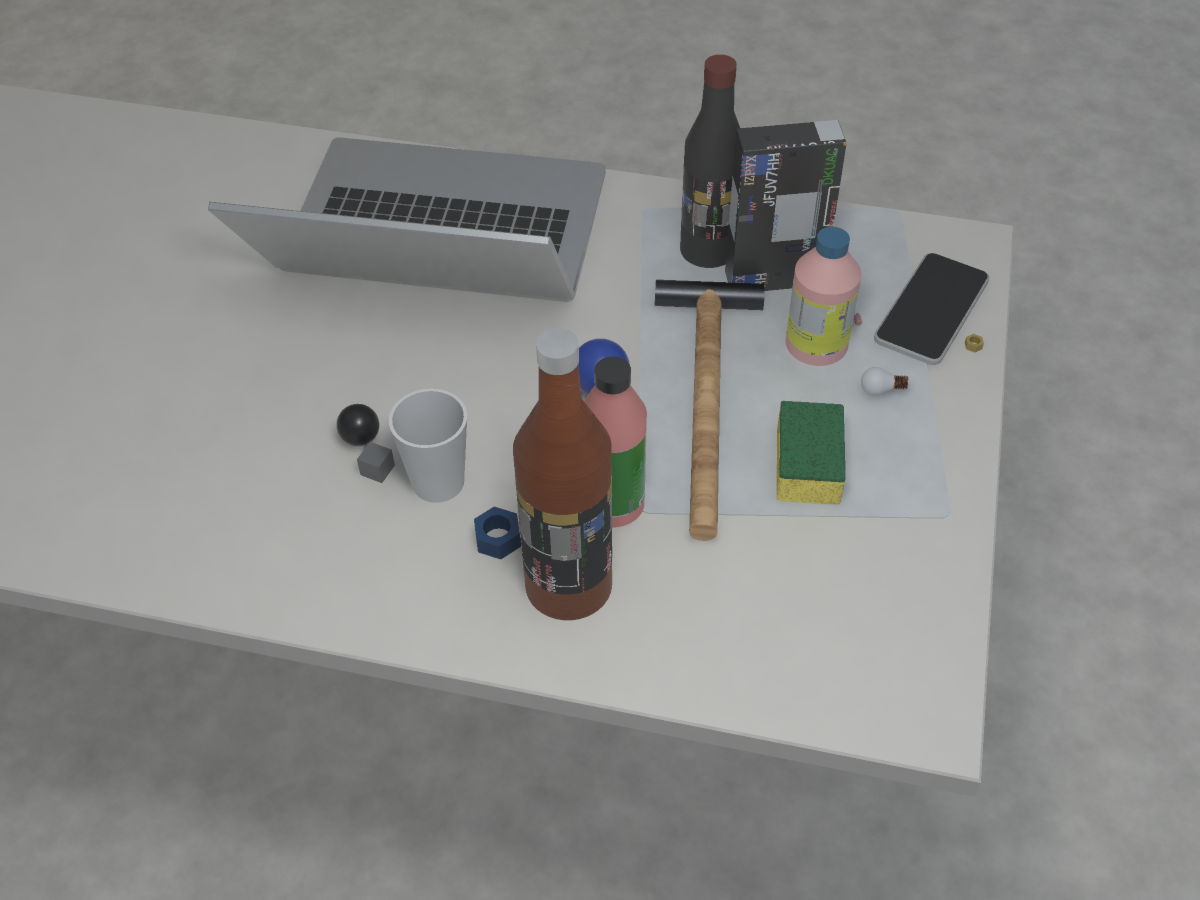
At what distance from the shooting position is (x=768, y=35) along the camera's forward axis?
280.9 cm

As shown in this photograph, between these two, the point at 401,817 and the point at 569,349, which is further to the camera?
the point at 401,817

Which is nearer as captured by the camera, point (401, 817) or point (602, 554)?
point (602, 554)

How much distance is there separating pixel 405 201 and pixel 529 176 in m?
0.140

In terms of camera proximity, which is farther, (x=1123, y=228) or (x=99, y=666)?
(x=1123, y=228)

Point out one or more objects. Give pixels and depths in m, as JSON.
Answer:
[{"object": "bottle", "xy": [710, 168], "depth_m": 1.364}, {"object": "ball", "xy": [357, 424], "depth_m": 1.288}]

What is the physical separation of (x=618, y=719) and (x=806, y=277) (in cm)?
45.0

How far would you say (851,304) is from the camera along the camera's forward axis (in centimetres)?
132.2

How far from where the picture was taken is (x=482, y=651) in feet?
3.848

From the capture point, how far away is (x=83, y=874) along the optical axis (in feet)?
5.603

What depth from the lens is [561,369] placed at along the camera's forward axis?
3.225 feet

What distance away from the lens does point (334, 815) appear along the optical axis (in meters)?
1.754

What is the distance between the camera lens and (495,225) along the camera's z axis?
1.495 meters

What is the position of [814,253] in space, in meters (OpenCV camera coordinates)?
(0.200, -0.183, 1.301)

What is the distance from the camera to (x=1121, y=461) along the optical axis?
2103mm

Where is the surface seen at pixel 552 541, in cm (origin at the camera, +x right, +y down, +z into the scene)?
(-3.8, 7.2, 110.4)

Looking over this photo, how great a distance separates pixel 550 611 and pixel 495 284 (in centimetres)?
38.1

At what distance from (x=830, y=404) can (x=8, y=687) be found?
3.997ft
